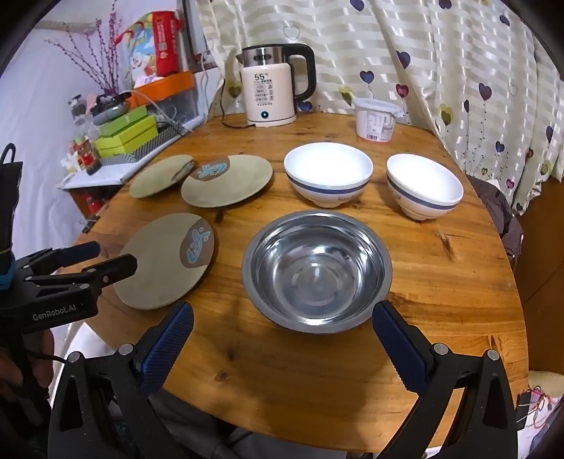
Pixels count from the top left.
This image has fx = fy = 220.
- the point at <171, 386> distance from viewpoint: 14.7 centimeters
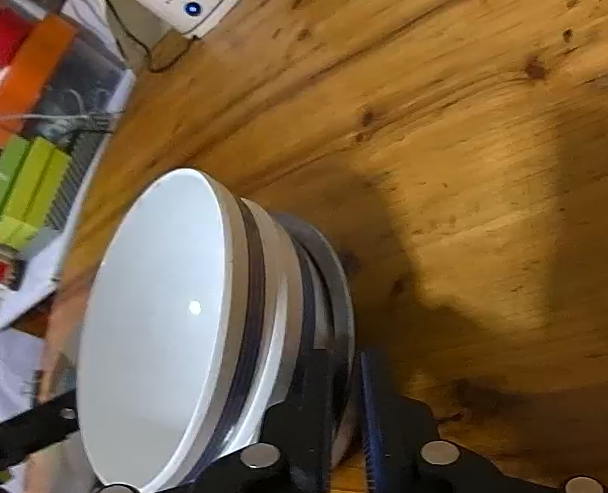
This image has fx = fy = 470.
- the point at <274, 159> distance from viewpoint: 28.0 centimeters
